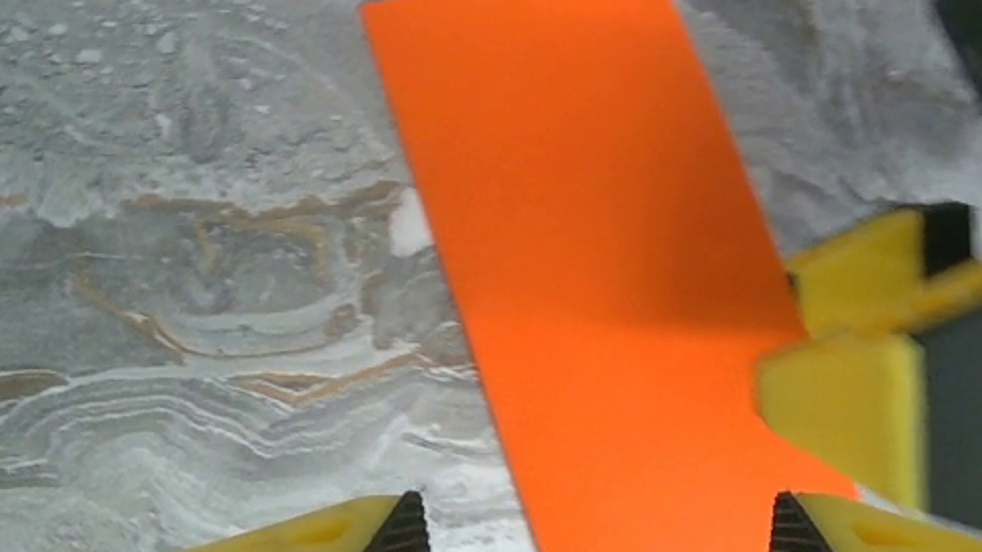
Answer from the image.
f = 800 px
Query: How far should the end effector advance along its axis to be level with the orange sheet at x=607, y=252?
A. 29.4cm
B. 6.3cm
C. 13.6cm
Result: C.
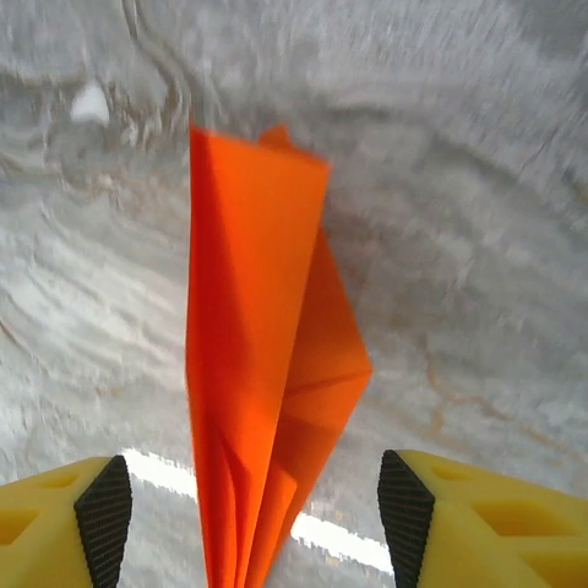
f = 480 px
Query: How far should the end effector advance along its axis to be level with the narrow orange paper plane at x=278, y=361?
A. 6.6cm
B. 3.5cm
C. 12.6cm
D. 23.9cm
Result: A.
